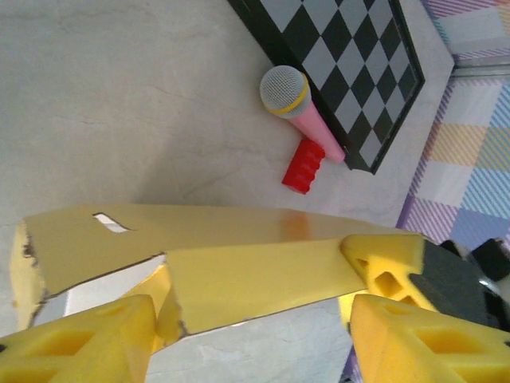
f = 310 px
Between the red block at pixel column 300, row 175 and the pink toy microphone at pixel column 285, row 95, the lens is nearest to the pink toy microphone.
The checkerboard at pixel column 351, row 45 lies at a distance from the pink toy microphone at pixel column 285, row 95 of about 12 cm.
The true width of the red block at pixel column 300, row 175 is 4 cm.
